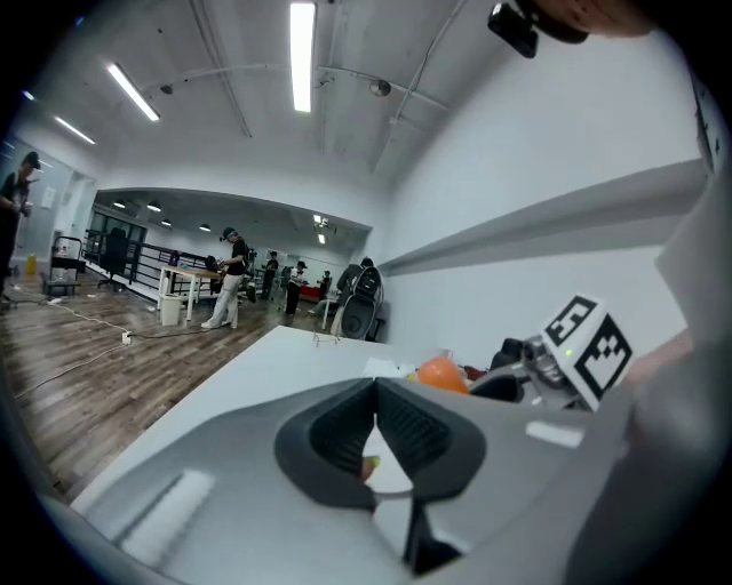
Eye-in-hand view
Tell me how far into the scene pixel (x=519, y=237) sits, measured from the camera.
~70.5 cm
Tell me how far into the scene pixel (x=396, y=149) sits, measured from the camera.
~201.1 cm
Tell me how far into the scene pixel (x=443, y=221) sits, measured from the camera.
~111.3 cm
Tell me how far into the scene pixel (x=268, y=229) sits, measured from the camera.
~415.0 cm
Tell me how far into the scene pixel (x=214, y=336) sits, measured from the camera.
~171.6 cm
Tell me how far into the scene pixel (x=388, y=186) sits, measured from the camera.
~271.9 cm
